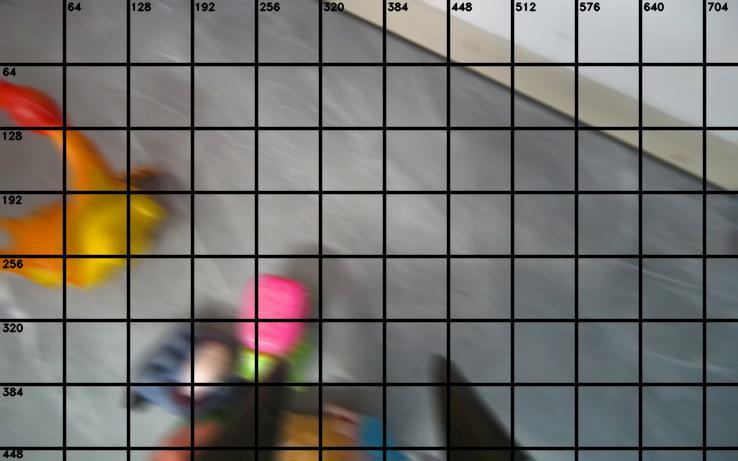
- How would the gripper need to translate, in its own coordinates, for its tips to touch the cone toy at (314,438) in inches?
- 0.7 inches to the left / 1.6 inches down / 0.1 inches back
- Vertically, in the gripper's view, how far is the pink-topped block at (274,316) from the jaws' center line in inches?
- 0.3 inches up
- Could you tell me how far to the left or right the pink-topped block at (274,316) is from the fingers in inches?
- 1.3 inches to the left
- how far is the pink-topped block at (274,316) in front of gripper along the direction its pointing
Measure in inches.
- about 0.7 inches
